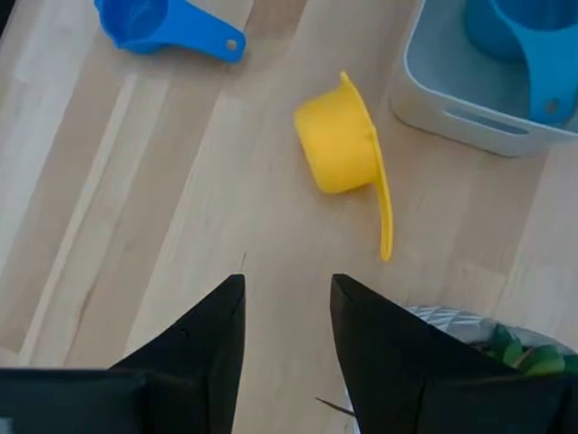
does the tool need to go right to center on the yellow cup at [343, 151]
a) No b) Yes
b)

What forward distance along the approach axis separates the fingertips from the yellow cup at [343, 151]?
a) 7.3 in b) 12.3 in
a)

